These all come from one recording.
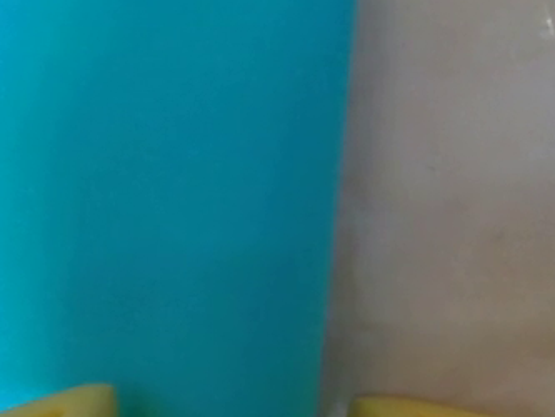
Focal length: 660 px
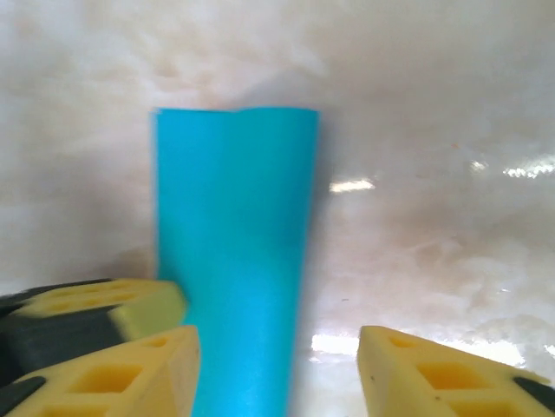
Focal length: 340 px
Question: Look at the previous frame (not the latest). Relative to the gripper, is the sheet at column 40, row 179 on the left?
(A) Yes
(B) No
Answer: A

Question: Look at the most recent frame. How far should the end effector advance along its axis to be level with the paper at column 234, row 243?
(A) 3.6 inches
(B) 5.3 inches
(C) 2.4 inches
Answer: C

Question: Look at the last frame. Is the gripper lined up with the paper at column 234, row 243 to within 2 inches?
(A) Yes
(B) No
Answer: A

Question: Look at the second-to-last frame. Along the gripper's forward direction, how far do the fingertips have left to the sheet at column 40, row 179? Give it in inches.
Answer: 0.5 inches

